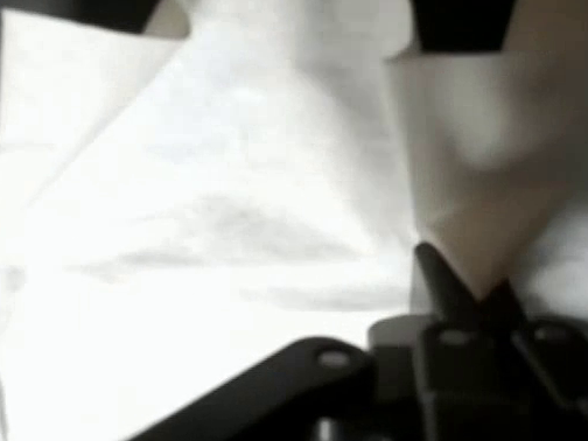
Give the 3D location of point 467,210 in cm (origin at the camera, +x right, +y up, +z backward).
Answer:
(3.2, 0.2, -15.8)

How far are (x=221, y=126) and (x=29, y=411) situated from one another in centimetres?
8.0

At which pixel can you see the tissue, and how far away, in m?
[240, 139], 0.160 m

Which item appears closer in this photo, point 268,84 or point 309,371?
point 309,371

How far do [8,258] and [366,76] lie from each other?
81 millimetres

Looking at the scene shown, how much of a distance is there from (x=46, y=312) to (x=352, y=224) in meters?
0.067

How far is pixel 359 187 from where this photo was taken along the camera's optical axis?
0.528 ft

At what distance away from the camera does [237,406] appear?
0.110 meters

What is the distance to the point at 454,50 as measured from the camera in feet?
0.513

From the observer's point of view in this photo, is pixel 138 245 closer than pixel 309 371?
No

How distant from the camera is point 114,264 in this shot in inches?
6.76

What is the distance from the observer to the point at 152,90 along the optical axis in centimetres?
15.8

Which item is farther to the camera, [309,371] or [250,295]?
[250,295]

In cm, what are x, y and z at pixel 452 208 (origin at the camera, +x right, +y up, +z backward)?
(2.9, 0.2, -15.8)

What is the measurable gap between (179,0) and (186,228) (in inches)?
1.71

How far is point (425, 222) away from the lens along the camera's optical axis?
16.0 centimetres

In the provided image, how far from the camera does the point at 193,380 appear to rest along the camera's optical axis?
0.183 m

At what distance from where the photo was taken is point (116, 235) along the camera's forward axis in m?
0.169
